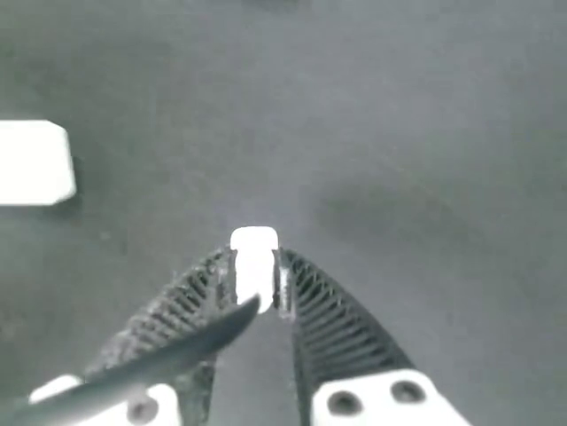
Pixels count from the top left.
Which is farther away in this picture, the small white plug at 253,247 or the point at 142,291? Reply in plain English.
The point at 142,291 is farther.
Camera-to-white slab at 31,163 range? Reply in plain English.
6.6 inches.
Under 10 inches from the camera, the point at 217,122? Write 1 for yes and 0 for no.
1
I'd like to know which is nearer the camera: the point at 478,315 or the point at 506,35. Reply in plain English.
The point at 506,35, I think.
